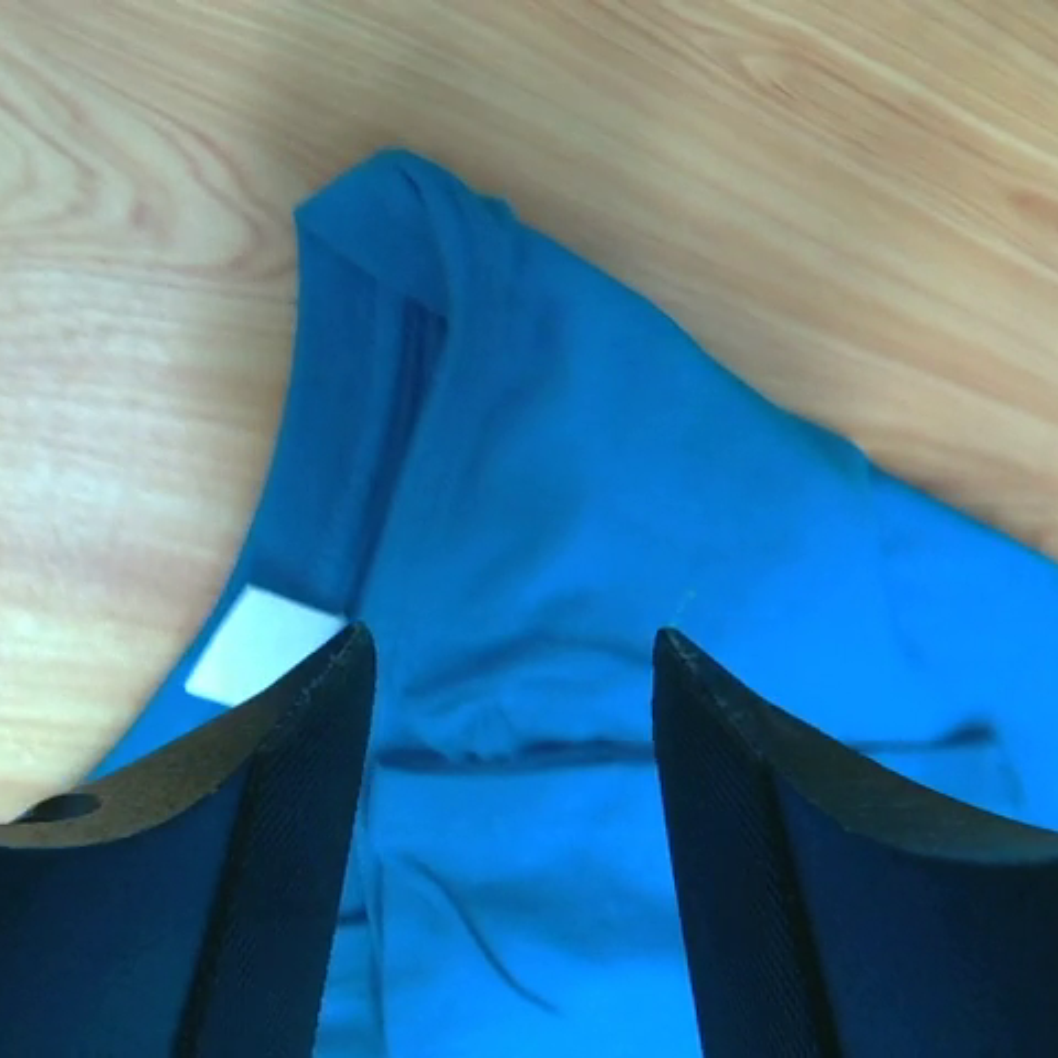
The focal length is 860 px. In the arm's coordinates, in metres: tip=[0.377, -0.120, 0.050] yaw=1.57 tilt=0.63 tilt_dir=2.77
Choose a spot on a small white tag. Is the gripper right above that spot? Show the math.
Small white tag: at (265, 633)
Spot straight below the gripper: (469, 588)
Offset right in the picture ≈ -0.042 m
Offset up in the picture ≈ -0.006 m
Picture right, in the arm's axes = (cos(yaw), sin(yaw)) = (cos(1.57), sin(1.57)) = (0.001, 1.000)
Picture up, in the arm's axes = (-sin(yaw), cos(yaw)) = (-1.000, 0.001)
Move = offset right · picture right + offset up · picture up = -0.042 · (0.001, 1.000) + (-0.006) · (-1.000, 0.001) = (0.006, -0.042) m
Target = tip + move = (0.377, -0.120) + (0.006, -0.042) = (0.383, -0.162) m
Distance to move = √(0.006² + (-0.042)²) = 0.042 m
Lined up (within 0.02 m)? 0.042 ≥ 0.02, so no
